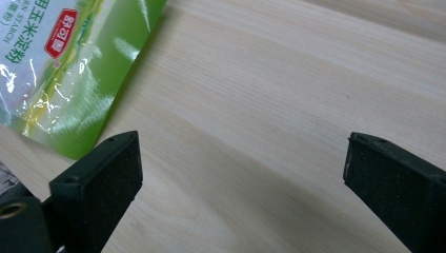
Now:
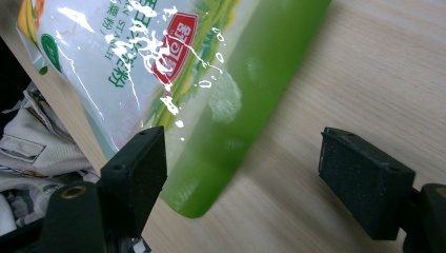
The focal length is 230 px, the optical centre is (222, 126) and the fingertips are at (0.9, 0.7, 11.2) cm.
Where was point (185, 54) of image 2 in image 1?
[70, 35]
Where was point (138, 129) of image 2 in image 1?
[31, 93]
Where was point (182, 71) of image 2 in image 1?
[68, 47]
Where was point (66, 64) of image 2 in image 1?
out of view
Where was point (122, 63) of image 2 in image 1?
[19, 45]
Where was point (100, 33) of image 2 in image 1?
[0, 23]
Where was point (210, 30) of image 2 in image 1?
[87, 18]
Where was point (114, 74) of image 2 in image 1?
[11, 53]
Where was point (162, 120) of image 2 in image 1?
[52, 84]
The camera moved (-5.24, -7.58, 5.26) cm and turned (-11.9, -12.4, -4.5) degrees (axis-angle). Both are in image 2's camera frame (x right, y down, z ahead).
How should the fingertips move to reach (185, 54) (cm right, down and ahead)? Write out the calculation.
Same point in image 1: (70, 35)
Lens distortion: small
With the camera's turn undone = (70, 35) rotated by (11.9, 12.4, 4.5) degrees = (130, -22)
Disparity in y = -22 - 54 = -76 px
Pixels from centre = -22 - 126 = -148 px
Depth = (focal length · move down - pixels from centre · move ahead) / disparity = (230 · (-7.58) - (-148) · 5.26) / (-76) = (-1743.4 - (-778.48)) / (-76) = -964.92 / (-76) = 12.7 cm
Right of the camera = (x - centre x) · depth / focal length = (185 - 222) · 12.7 / 230 = -2.0 cm
Down from the camera = (y - centre y) · depth / focal length = (54 - 126) · 12.7 / 230 = -4.0 cm
From the fingertips = (right, down, depth) - fingertips = (-2.0, -4.0, 12.7) - (0.9, 0.7, 11.2) = (-2.9, -4.7, 1.5) cm
Between the fingers? no
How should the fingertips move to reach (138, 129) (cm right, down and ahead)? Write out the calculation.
Same point in image 1: (31, 93)
Lens distortion: small
With the camera's turn undone = (31, 93) rotated by (11.9, 12.4, 4.5) degrees = (100, 38)
Disparity in y = 38 - 129 = -91 px
Pixels from centre = 38 - 126 = -88 px
Depth = (focal length · move down - pixels from centre · move ahead) / disparity = (230 · (-7.58) - (-88) · 5.26) / (-91) = (-1743.4 - (-462.88)) / (-91) = -1280.52 / (-91) = 14.1 cm
Right of the camera = (x - centre x) · depth / focal length = (138 - 222) · 14.1 / 230 = -5.1 cm
Down from the camera = (y - centre y) · depth / focal length = (129 - 126) · 14.1 / 230 = 0.2 cm
From the fingertips = (right, down, depth) - fingertips = (-5.1, 0.2, 14.1) - (0.9, 0.7, 11.2) = (-6.0, -0.5, 2.9) cm
Between the fingers? no
